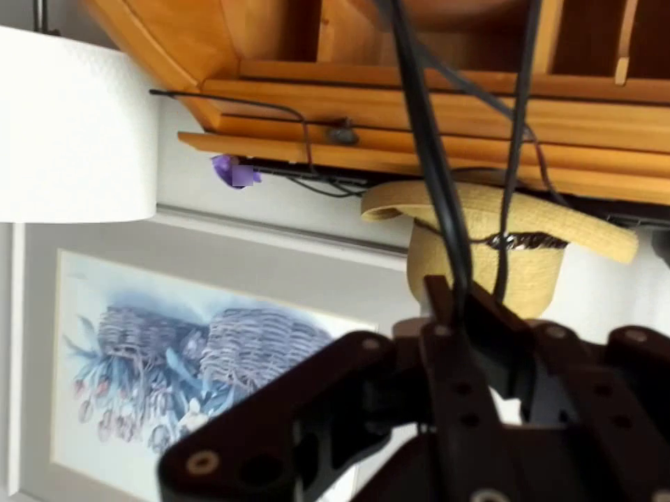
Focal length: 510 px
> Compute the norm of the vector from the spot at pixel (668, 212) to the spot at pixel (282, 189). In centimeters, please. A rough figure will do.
52 centimeters
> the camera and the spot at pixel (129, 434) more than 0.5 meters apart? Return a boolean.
true
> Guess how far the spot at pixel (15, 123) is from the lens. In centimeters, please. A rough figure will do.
61 centimeters
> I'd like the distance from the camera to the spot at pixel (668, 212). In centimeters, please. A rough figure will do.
49 centimeters
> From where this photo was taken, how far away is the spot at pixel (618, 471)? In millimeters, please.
72 millimeters
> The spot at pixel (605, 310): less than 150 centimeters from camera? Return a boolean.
true
